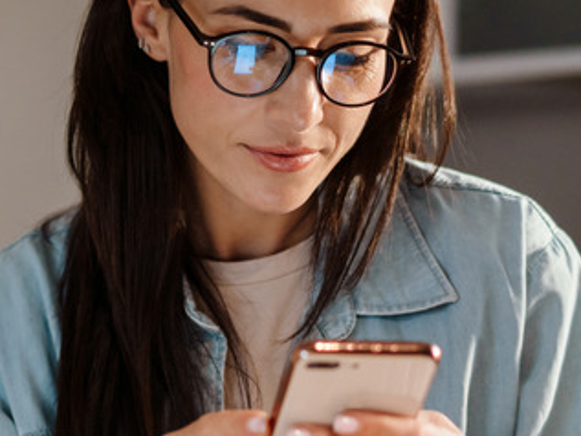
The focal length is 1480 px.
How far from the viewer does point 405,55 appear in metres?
1.18

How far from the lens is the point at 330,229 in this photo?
4.17 feet

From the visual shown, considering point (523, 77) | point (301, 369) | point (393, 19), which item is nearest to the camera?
point (301, 369)

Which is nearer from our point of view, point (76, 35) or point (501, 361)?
point (501, 361)

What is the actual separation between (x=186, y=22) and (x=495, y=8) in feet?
3.99

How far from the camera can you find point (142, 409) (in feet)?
4.08

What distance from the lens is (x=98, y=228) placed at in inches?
50.7

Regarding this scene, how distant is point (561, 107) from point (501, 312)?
4.35 ft

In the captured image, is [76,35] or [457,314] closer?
[457,314]

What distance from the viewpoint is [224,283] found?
4.25 ft

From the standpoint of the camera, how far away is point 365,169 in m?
1.28

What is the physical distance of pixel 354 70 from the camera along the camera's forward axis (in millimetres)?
1135

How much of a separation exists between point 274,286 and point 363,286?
0.26ft

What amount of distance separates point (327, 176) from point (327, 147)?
0.41ft

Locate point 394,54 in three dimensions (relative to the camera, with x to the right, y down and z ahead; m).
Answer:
(0.08, -0.13, 1.15)

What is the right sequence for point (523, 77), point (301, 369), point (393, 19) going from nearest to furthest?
point (301, 369) → point (393, 19) → point (523, 77)

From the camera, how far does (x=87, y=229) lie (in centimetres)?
131

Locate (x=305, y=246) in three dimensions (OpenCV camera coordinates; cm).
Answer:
(1, 2, 129)

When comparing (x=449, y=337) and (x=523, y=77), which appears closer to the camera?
(x=449, y=337)

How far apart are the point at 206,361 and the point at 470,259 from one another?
0.79 feet

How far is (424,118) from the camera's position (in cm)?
141

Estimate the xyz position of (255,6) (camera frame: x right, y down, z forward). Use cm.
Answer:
(-3, -16, 111)

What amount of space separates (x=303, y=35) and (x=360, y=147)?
20cm
